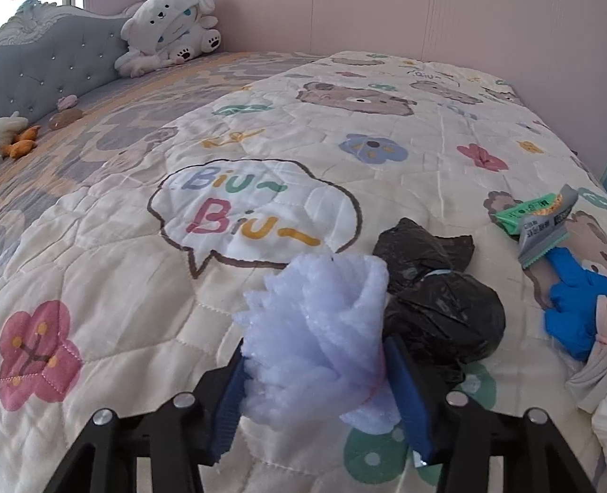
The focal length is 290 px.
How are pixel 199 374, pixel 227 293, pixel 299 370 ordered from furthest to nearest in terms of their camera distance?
pixel 227 293 > pixel 199 374 > pixel 299 370

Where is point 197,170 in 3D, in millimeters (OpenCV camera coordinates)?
(-110, -80, 280)

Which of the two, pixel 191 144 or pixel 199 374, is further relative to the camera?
pixel 191 144

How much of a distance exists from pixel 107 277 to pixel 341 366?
0.547 ft

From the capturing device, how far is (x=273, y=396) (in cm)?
8.9

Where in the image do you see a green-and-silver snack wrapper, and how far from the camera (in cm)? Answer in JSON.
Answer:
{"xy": [541, 221], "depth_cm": 16.7}

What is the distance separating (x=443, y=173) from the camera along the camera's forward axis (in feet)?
0.937

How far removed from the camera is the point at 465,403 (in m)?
0.063

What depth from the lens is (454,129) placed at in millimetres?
420

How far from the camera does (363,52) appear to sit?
1.218 m

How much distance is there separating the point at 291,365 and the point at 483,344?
87 millimetres

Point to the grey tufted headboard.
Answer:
(35,68)

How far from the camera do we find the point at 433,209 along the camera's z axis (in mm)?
233

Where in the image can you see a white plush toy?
(172, 26)

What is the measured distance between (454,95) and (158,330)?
90.8 centimetres

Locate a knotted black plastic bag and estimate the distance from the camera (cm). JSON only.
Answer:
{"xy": [442, 300], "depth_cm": 11.7}

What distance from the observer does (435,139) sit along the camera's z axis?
37.1 centimetres

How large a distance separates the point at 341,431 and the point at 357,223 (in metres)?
0.148

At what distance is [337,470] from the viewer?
0.313 ft

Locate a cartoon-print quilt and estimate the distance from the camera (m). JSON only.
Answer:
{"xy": [131, 290], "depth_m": 0.160}

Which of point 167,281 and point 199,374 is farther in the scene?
point 167,281

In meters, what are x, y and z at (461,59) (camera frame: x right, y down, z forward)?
(0.759, -0.956, 1.064)

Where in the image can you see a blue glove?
(575, 300)
